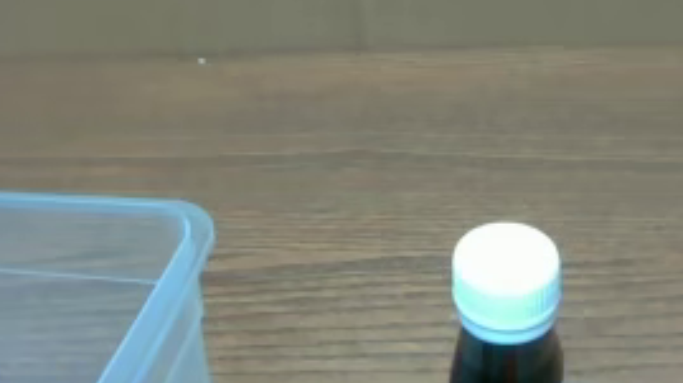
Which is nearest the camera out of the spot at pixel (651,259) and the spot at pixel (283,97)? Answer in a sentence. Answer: The spot at pixel (651,259) is nearer the lens.
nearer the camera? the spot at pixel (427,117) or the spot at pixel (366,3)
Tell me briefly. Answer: Looks like the spot at pixel (427,117).
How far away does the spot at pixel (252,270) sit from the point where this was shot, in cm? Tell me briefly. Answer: 42.0 centimetres or so.
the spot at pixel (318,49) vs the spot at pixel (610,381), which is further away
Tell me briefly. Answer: Probably the spot at pixel (318,49).
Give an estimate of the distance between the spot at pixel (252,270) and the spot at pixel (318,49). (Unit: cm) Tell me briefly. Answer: Roughly 26.9 centimetres in a straight line.
